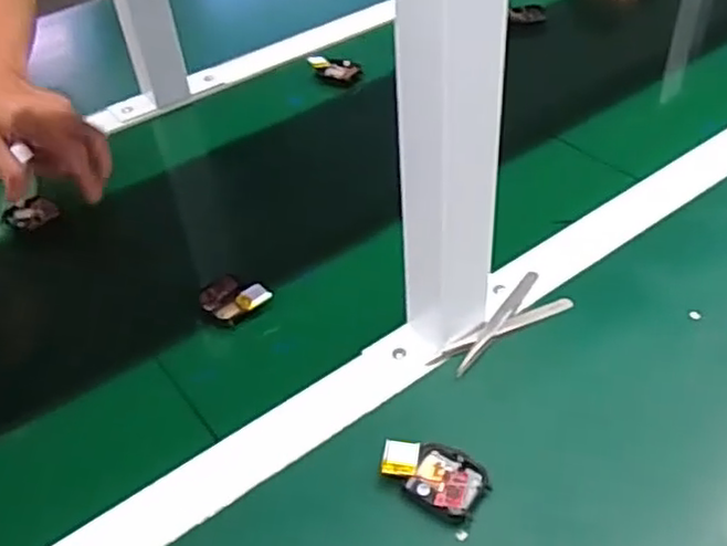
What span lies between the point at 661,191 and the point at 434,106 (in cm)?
29.9

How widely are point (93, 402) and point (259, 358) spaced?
4.56 inches

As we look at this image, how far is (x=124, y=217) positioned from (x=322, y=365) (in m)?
0.472

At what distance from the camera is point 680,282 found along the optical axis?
0.521 metres

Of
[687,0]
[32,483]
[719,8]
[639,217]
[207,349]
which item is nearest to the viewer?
[32,483]

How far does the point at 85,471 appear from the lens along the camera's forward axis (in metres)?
0.427

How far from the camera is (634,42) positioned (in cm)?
178.6

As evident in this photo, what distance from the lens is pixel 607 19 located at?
1757 mm

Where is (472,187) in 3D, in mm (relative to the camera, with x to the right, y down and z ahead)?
(61, -48, 417)

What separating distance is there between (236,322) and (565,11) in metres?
1.482

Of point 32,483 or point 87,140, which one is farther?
point 87,140

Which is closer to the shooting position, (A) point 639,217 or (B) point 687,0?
(A) point 639,217

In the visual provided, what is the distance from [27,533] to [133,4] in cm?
47.5

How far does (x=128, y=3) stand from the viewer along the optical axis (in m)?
0.678

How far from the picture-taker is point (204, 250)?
891mm

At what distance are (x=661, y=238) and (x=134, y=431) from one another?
0.394 m

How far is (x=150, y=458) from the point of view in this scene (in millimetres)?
445

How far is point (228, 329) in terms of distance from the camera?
0.530 metres

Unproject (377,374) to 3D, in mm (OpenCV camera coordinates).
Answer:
(9, 67, 489)

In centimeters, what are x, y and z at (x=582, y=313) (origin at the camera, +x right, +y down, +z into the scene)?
(15.2, 2.8, 51.6)

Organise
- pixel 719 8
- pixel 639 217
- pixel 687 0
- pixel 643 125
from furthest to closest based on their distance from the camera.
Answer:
pixel 719 8 > pixel 687 0 > pixel 643 125 > pixel 639 217

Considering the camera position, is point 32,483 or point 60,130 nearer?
point 32,483

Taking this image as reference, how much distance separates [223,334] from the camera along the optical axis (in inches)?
20.73
